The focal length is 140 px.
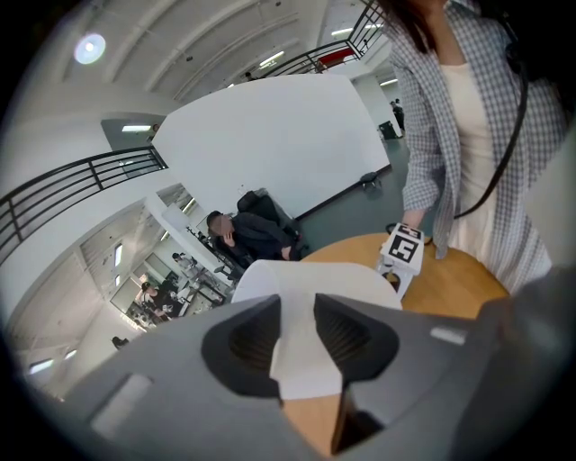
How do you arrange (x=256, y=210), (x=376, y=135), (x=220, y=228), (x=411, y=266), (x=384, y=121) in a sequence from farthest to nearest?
(x=384, y=121) → (x=376, y=135) → (x=256, y=210) → (x=220, y=228) → (x=411, y=266)

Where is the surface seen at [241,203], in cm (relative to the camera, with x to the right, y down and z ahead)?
(-61.9, -33.0, 159.4)

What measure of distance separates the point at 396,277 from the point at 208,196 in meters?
3.031

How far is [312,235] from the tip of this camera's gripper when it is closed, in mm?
2047

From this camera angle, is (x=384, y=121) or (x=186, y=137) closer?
(x=186, y=137)

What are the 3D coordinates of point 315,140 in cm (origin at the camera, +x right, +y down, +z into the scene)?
(39.4, -150.0, 199.8)

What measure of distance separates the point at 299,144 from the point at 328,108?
2.607ft

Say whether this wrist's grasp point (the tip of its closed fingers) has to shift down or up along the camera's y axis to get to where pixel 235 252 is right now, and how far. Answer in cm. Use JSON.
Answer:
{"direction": "down", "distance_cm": 19.6}

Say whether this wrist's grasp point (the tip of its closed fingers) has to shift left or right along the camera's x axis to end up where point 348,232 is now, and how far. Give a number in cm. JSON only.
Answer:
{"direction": "right", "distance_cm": 75.7}

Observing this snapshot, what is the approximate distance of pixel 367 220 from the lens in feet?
5.535

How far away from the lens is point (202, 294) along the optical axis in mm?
2072

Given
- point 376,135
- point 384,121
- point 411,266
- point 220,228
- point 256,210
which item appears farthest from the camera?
point 384,121

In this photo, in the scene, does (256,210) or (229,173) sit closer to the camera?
(256,210)

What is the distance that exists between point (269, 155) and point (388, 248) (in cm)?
234.9

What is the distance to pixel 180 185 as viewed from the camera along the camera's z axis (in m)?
2.363

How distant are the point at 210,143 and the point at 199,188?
91.5 cm

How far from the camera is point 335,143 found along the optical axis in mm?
2016

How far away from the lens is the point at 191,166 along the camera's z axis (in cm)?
211.0

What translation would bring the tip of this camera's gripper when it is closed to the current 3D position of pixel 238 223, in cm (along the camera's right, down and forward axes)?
(-51.6, -11.0, 113.7)

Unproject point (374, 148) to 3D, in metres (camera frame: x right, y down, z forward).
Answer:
(1.510, -1.487, 2.013)

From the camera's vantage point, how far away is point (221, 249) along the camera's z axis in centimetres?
136.4

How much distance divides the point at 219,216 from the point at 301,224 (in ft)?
5.379

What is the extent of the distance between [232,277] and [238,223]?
845mm

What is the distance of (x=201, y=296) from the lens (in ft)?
6.743

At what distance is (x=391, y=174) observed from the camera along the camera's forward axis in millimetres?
2077

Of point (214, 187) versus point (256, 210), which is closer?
point (256, 210)

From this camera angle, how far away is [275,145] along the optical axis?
2.037 metres
